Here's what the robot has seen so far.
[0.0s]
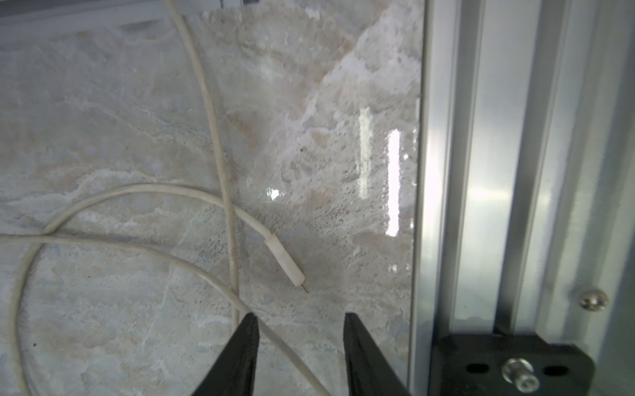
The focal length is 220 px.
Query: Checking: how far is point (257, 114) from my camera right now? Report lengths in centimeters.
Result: 10.6
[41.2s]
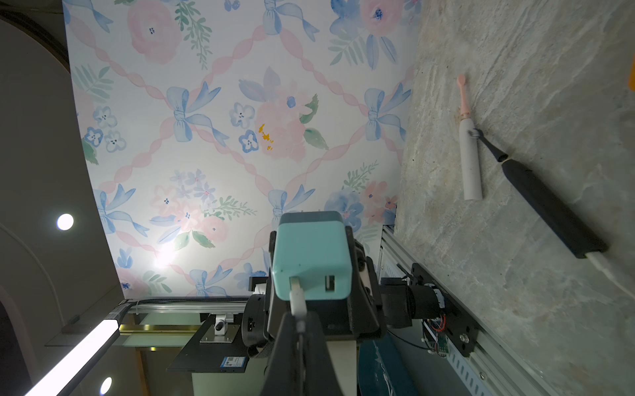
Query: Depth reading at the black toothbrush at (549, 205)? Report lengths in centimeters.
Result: 25.7
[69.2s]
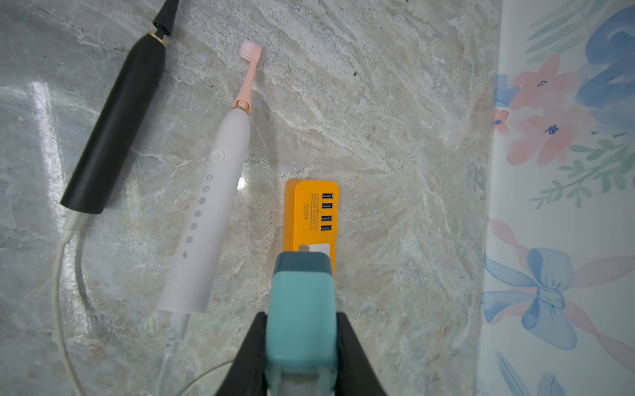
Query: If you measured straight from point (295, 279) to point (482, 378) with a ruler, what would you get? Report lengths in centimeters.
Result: 59.1
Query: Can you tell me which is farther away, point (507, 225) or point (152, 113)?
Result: point (507, 225)
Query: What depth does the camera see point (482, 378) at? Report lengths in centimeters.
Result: 44.3
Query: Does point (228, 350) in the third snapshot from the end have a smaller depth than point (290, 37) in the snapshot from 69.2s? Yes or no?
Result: Yes.
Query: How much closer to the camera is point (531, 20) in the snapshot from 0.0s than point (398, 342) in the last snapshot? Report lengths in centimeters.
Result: 25.0
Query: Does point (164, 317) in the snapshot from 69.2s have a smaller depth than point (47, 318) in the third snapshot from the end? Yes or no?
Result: No.
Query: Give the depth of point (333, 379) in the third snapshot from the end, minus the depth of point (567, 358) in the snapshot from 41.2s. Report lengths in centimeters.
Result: -11.8
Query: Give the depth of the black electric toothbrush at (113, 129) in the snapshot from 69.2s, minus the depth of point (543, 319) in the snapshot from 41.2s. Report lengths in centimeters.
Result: -11.3
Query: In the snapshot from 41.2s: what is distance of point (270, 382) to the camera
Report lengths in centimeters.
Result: 6.2
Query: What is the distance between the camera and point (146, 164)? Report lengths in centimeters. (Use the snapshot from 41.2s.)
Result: 66.4
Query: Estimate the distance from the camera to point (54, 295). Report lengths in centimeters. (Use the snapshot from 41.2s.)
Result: 143.5
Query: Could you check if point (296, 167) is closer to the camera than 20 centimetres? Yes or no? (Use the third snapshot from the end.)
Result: Yes.
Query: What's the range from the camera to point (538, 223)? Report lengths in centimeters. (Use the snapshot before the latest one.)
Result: 28.5
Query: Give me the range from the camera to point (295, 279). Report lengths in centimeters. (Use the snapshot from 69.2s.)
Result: 8.8
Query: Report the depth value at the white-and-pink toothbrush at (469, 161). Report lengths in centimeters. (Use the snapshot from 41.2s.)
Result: 37.6
